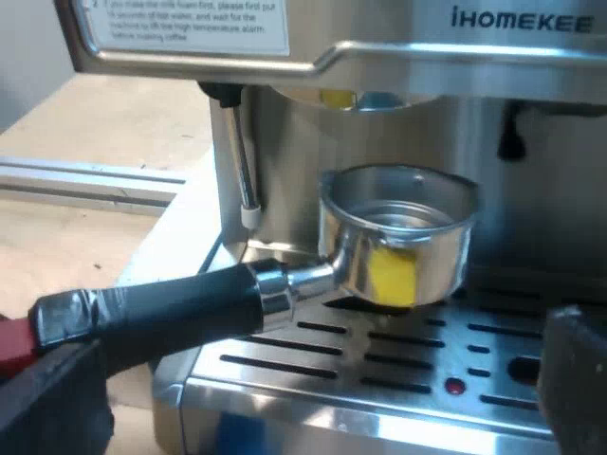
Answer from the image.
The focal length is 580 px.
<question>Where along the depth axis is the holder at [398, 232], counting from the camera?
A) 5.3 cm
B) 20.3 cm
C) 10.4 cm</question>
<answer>B) 20.3 cm</answer>
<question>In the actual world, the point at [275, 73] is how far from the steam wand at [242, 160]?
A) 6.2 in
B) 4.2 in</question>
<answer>A) 6.2 in</answer>
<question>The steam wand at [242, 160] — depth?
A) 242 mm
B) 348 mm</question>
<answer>B) 348 mm</answer>
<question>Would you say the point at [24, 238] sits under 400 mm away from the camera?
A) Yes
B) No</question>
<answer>B) No</answer>
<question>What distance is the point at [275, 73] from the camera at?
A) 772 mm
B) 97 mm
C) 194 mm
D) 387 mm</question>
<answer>C) 194 mm</answer>
